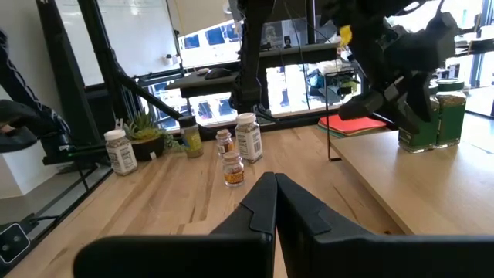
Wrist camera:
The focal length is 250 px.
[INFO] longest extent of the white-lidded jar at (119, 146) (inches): 4
